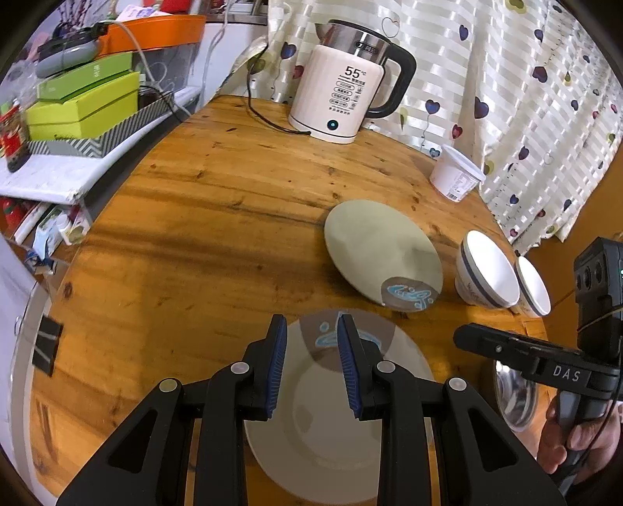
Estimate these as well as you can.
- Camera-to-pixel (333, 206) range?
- 0.293 m
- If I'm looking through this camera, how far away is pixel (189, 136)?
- 0.305 m
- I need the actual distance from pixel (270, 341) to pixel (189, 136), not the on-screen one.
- 0.357 m
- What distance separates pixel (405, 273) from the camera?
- 0.248 m
